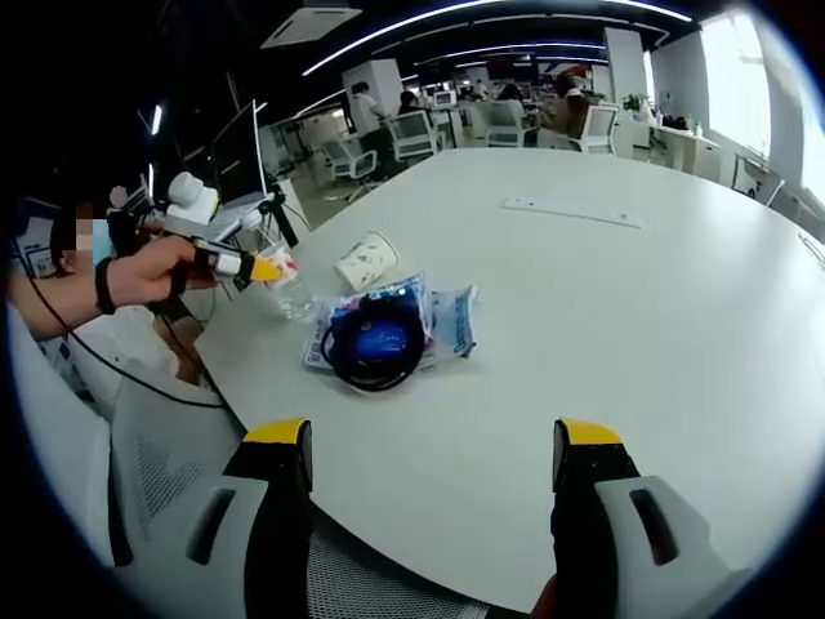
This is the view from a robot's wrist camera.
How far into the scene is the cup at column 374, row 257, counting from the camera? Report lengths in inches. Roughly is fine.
15
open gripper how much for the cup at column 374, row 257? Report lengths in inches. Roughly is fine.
2
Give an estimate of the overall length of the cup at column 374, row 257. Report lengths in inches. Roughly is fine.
3
